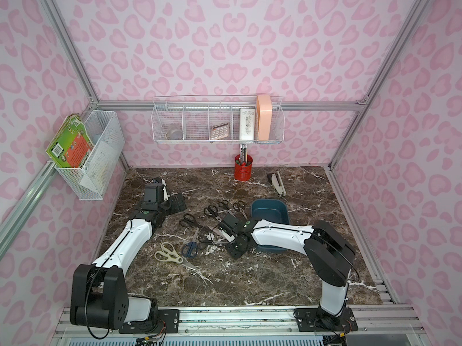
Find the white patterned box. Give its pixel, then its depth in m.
(247, 116), 0.940 m
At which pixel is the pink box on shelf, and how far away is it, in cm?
(264, 101), 84.3 cm
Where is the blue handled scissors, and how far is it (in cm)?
(190, 250), 91.1 cm
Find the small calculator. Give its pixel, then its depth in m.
(222, 131), 0.952 m
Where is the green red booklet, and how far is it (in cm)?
(71, 146), 73.3 cm
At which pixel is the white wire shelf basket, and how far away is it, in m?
(238, 119), 0.957 m
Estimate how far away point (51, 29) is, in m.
0.729
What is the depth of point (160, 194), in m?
0.698
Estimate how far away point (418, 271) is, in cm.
76.0
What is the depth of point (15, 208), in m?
0.589
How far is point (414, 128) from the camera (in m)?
0.766
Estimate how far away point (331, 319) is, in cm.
64.6
